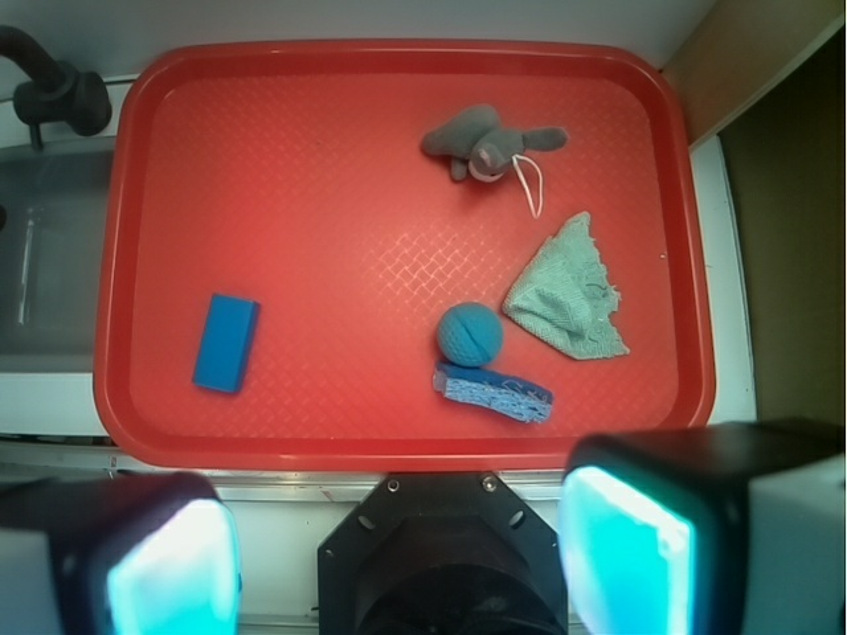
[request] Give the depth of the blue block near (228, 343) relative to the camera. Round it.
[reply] around 28 cm
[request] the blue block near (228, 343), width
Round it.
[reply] around 3 cm
